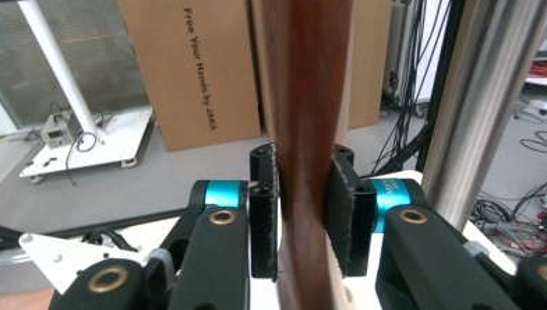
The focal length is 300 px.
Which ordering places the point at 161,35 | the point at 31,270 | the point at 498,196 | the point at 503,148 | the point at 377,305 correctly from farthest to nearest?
the point at 503,148, the point at 161,35, the point at 498,196, the point at 31,270, the point at 377,305

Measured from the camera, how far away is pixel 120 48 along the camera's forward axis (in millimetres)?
2310

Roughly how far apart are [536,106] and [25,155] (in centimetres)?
354.6

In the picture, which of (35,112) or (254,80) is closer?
(254,80)

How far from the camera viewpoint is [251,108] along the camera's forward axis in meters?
1.912

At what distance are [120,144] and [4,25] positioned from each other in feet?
3.981

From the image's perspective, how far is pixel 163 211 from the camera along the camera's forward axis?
4.902 ft

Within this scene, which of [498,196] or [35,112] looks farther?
[35,112]

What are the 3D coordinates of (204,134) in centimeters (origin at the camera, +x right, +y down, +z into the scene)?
(-44.1, -12.9, 193.0)

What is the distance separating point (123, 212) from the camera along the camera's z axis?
4.945 feet

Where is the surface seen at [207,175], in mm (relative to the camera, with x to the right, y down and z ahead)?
(-374, 114, 1708)

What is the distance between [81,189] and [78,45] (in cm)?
120.7

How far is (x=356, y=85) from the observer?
6.224 ft

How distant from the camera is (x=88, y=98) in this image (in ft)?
8.059

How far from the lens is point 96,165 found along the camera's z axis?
1.895 m

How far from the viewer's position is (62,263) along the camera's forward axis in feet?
0.735

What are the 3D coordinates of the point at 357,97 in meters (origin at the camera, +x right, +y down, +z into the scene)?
(0.536, -0.368, 1.939)

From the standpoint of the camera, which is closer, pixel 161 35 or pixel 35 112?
pixel 161 35

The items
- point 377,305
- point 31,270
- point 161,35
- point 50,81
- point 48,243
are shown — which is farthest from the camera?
point 50,81

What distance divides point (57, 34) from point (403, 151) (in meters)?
2.461

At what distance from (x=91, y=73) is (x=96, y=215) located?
138.6cm

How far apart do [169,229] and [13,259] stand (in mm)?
1291

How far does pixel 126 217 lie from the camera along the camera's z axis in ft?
4.857
